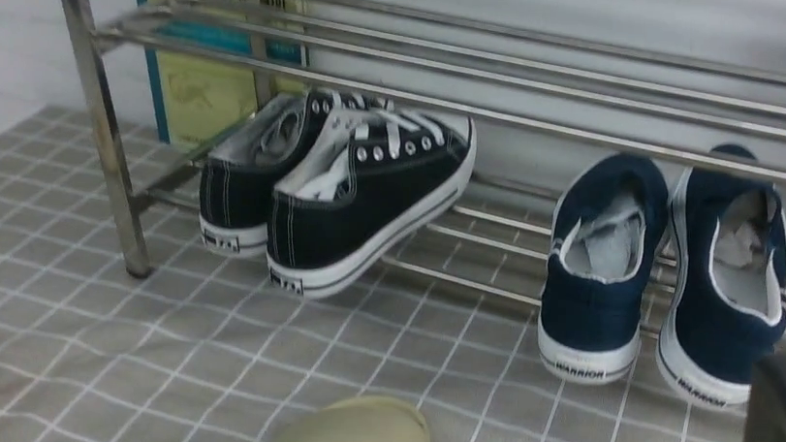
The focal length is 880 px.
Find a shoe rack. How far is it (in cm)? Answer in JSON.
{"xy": [519, 116], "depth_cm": 61.4}
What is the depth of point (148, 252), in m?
0.838
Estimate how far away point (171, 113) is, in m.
1.004
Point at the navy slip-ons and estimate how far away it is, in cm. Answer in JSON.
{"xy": [591, 301], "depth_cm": 55.9}
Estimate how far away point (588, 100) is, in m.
0.646
